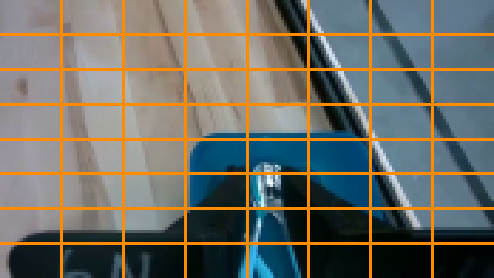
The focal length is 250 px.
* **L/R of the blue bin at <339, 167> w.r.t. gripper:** Right.
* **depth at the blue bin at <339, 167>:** 19.1 cm.
